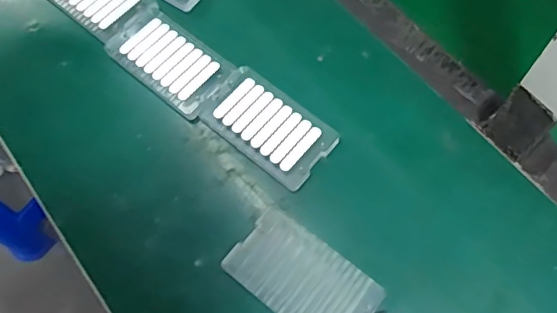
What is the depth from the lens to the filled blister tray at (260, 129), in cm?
46.2
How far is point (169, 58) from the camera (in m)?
0.48
